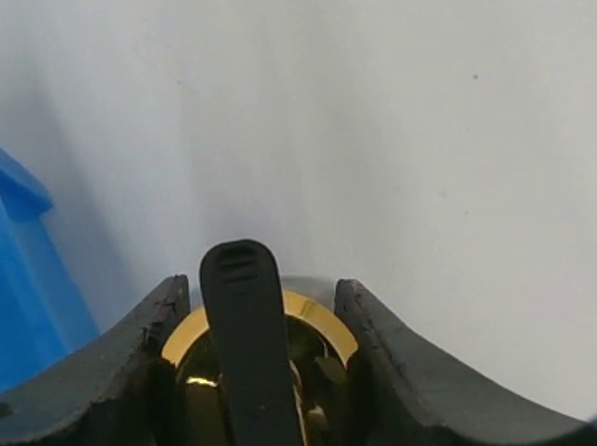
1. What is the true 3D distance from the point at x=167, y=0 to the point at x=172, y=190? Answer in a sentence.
They're about 12.2 cm apart.
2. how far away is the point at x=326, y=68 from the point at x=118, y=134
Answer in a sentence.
My estimate is 13.1 cm.
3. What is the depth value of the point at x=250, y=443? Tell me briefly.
Depth: 9.1 cm.
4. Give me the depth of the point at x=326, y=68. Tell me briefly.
Close to 39.2 cm.
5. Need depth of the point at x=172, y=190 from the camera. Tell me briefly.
Looks like 37.2 cm.
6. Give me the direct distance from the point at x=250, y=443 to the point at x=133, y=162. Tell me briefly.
~30.4 cm
